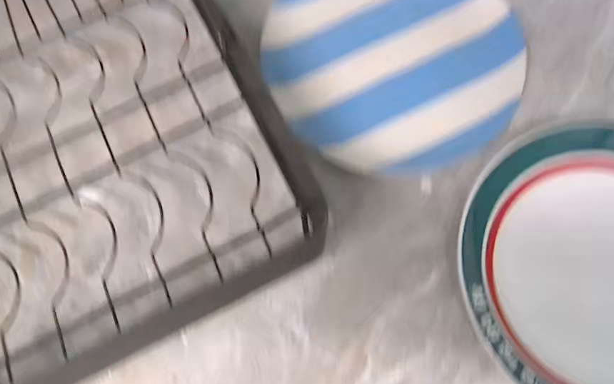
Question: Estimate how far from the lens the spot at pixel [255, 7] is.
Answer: 425 mm

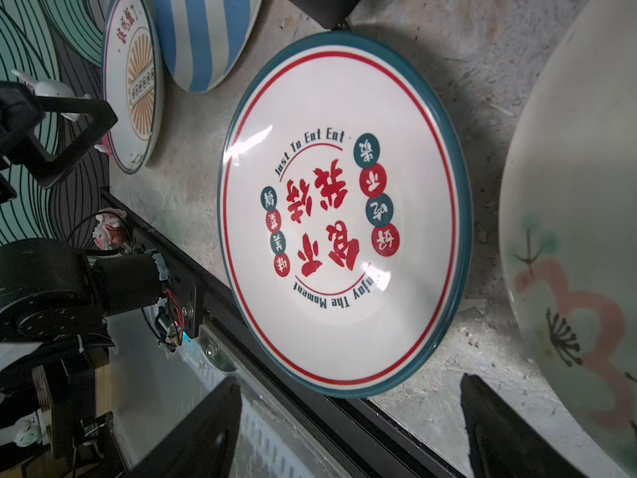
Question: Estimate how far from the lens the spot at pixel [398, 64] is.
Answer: 120 mm

